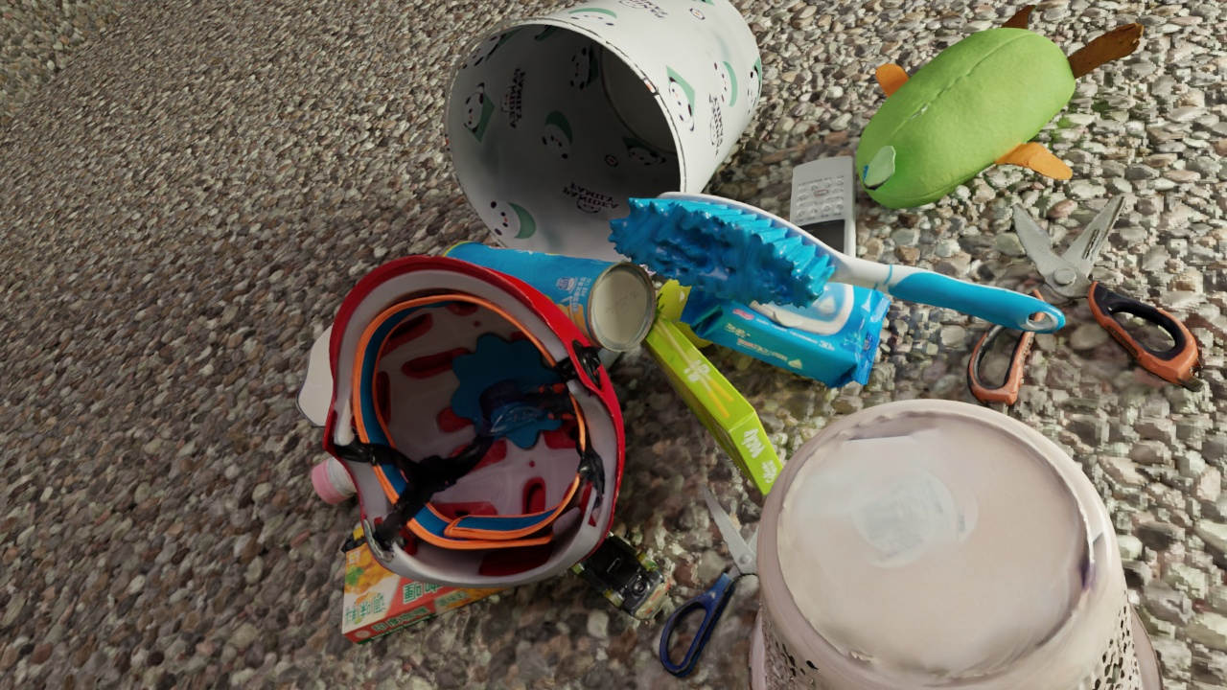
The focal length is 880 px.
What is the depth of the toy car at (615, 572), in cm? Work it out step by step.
Opposite edges: (595, 551), (661, 608)
Physical size across the view ~ 6.3 cm
Size in pixels = sqrt((661 - 595)**2 + (608 - 551)**2) = 87 px
Distance from the camera = focal length * physical size / size in pixels = 880 * 6.3 / 87 = 63.7 cm
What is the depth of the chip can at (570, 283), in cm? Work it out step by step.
Opposite edges: (459, 243), (637, 348)
Physical size across the view ~ 17.2 cm
Size in pixels = sqrt((637 - 459)**2 + (348 - 243)**2) = 207 px
Distance from the camera = focal length * physical size / size in pixels = 880 * 17.2 / 207 = 73.1 cm
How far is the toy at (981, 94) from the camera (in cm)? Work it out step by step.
Opposite edges: (876, 80), (1143, 31)
Physical size across the view ~ 23.4 cm
Size in pixels = sqrt((1143 - 876)**2 + (80 - 31)**2) = 271 px
Distance from the camera = focal length * physical size / size in pixels = 880 * 23.4 / 271 = 76.0 cm
